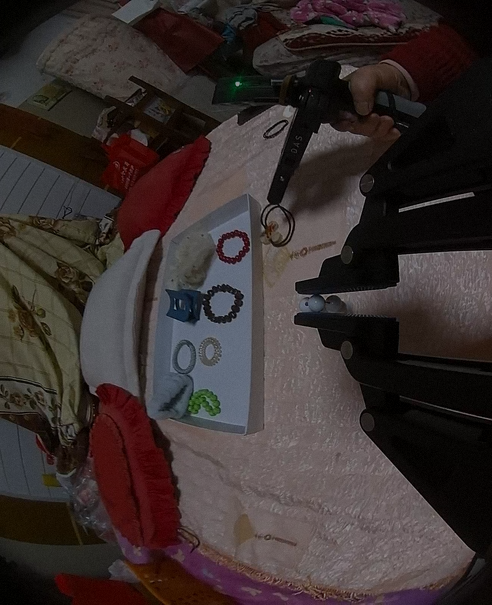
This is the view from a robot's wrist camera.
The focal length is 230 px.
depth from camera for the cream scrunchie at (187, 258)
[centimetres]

37.1

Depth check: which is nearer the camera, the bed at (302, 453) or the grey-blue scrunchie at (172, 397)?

bed

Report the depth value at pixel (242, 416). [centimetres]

26.7

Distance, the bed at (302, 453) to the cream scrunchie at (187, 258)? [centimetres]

32.8

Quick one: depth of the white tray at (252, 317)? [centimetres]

26.7

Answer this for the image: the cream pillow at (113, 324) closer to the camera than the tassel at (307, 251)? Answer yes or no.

no

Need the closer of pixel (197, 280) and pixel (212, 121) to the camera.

pixel (197, 280)

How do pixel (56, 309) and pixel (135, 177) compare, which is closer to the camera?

pixel (56, 309)

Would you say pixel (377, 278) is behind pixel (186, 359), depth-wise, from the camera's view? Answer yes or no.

no

